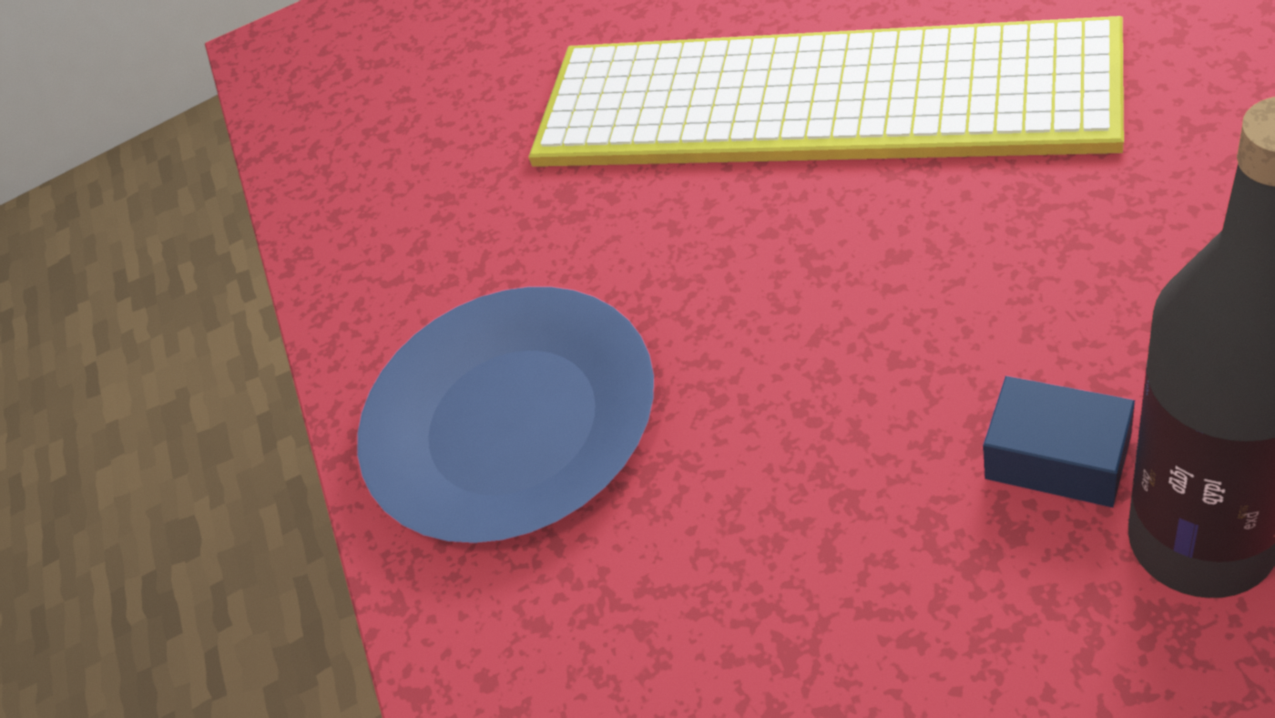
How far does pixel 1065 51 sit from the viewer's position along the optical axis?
3.018 ft

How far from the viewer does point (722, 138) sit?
37.41 inches

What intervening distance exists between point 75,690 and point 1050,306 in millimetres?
1633

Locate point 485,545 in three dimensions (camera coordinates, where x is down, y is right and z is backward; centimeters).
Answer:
(11.7, -9.5, -80.1)

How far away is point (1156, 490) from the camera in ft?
2.058

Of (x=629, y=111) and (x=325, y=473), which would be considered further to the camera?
(x=629, y=111)

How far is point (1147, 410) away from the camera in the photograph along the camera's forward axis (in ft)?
1.969

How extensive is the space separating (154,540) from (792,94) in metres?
1.478

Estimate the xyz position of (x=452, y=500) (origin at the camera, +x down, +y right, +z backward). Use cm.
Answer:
(9.0, -11.8, -81.7)

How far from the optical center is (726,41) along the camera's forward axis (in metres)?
1.017

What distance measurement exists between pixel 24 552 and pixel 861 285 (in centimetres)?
172.6

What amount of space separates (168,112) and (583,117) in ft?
6.574

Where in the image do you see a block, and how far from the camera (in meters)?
(1058, 440), 0.707 meters

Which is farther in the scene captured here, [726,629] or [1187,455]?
[726,629]

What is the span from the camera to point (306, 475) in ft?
6.712

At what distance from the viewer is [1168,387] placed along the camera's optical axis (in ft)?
1.848

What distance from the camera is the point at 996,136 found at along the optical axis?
35.02 inches

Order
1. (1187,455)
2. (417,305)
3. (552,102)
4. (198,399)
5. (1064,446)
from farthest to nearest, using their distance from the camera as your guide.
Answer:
(198,399)
(552,102)
(417,305)
(1064,446)
(1187,455)
